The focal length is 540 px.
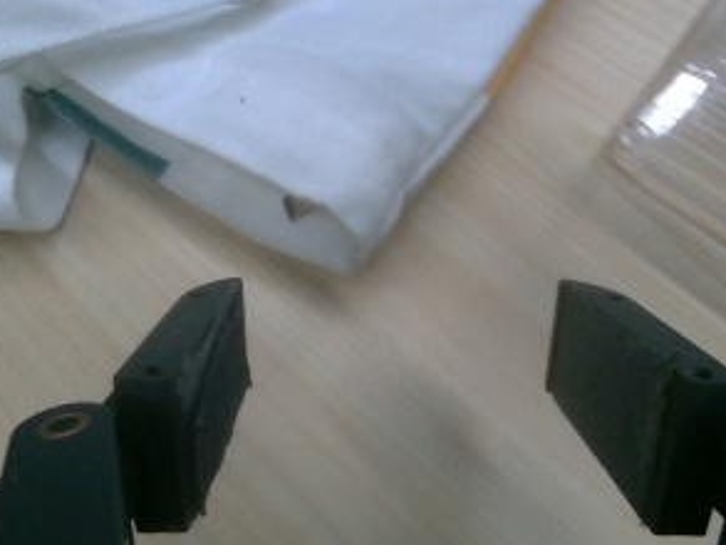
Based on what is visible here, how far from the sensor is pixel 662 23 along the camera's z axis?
0.672ft

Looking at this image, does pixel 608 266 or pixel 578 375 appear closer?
pixel 578 375

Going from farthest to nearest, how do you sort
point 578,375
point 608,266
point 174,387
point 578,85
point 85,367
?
point 578,85 > point 608,266 > point 85,367 > point 578,375 > point 174,387

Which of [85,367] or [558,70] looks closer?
[85,367]

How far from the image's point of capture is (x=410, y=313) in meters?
0.149

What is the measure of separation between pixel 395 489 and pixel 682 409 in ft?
0.258

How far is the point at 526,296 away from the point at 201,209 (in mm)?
96

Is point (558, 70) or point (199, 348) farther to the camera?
point (558, 70)

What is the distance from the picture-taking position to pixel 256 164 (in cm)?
13.9

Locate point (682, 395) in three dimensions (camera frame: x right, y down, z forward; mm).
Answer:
(40, 15, 68)

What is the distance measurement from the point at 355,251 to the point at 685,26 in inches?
6.44

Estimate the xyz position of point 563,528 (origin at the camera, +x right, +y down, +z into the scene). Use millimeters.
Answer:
(48, 62, 130)

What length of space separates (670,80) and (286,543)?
195mm

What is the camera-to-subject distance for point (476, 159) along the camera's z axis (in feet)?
0.565

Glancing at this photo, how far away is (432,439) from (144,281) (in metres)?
0.088

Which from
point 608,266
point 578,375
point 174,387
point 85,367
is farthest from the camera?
point 608,266

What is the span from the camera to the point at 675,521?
0.071 m

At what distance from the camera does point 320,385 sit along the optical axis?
5.48 inches

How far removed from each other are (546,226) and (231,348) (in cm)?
11.2

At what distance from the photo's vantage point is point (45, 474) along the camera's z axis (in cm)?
5.5

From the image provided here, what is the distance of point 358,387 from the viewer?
0.140 metres

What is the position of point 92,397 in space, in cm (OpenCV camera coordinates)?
(-6.8, 3.2, 13.4)

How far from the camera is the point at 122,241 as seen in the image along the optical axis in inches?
5.98
